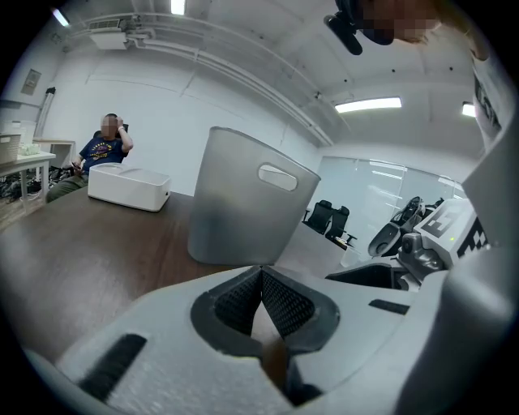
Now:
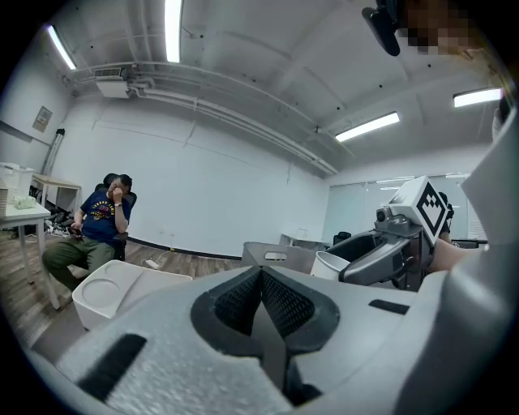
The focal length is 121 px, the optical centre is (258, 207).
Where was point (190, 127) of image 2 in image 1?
[189, 78]
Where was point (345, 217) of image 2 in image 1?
[332, 188]
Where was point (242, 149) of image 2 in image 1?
[239, 104]
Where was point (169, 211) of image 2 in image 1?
[161, 159]
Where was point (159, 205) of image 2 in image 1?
[152, 154]
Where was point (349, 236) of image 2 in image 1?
[330, 206]
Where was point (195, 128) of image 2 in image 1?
[193, 79]
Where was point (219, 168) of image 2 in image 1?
[213, 121]
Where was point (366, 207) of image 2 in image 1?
[353, 183]
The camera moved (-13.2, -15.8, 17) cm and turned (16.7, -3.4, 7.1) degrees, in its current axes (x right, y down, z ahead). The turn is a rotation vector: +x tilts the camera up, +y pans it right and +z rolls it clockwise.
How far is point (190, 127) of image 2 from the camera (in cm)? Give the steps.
Match in image 1: (189, 78)
Lens distortion: too large to triangulate
Estimated depth: about 204.0 cm
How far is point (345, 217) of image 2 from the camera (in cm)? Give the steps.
Match in image 1: (332, 188)
Lens distortion: too large to triangulate
Estimated depth: about 262.1 cm
